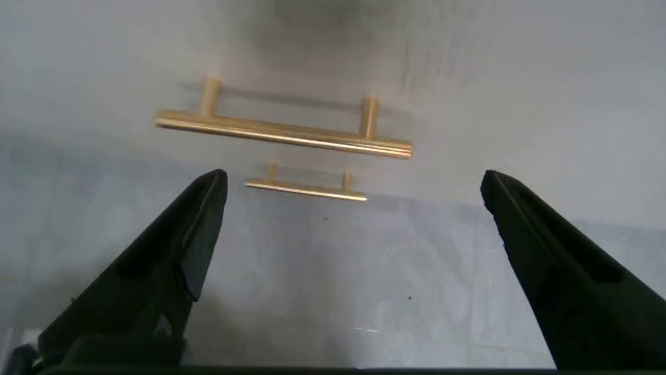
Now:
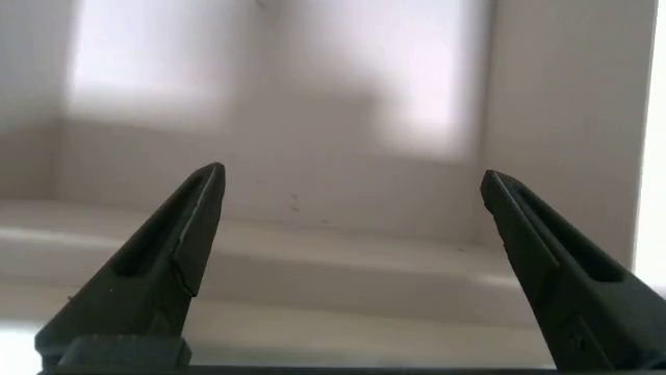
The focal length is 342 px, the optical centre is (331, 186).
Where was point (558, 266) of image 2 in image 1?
on the gripper
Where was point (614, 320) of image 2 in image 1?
on the gripper
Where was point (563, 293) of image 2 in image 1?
on the gripper
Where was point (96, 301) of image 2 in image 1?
on the gripper
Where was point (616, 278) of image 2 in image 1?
on the gripper
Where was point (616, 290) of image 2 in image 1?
on the gripper
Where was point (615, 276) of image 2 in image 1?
on the gripper
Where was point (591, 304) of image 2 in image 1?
on the gripper
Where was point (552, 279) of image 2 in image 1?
on the gripper
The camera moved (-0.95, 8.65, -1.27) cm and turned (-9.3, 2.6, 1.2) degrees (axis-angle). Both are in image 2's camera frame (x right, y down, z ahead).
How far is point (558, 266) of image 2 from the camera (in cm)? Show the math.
Same point in image 1: it moves with the camera, so can't triangulate
Depth ~ 9.5 cm
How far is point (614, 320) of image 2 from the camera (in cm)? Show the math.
Same point in image 1: it moves with the camera, so can't triangulate
Depth ~ 7.5 cm
